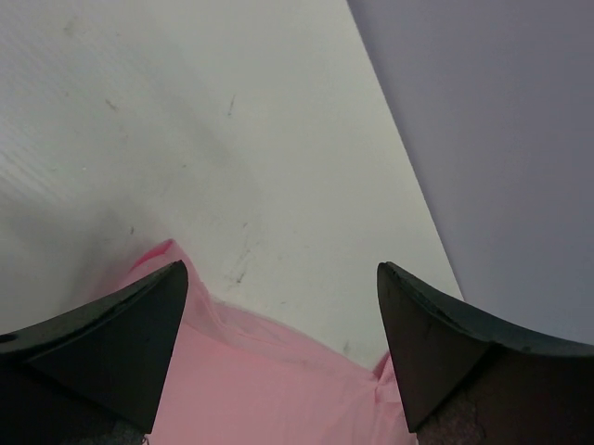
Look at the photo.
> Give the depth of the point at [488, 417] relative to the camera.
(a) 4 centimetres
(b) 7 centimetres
b
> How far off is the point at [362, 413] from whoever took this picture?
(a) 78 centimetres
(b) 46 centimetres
b
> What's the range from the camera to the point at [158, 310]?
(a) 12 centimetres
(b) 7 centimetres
a
